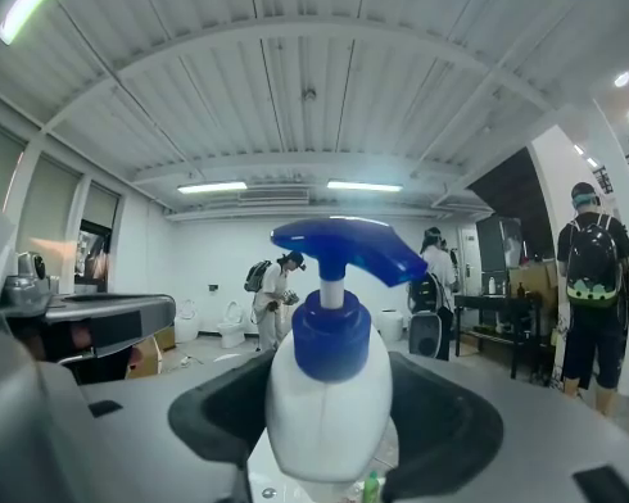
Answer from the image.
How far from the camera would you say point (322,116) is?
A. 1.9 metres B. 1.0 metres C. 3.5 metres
A
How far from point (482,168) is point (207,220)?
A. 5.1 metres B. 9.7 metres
A
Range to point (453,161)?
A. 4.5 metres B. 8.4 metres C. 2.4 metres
C
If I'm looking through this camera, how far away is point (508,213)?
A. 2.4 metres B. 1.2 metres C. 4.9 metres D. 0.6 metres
A
